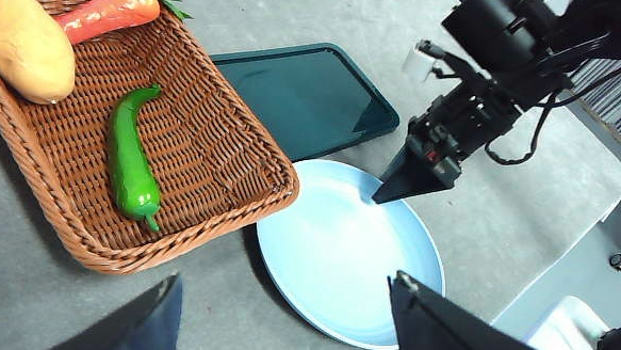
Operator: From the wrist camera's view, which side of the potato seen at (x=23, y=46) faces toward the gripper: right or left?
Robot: right
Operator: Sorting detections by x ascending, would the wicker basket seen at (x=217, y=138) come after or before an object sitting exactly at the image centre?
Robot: before
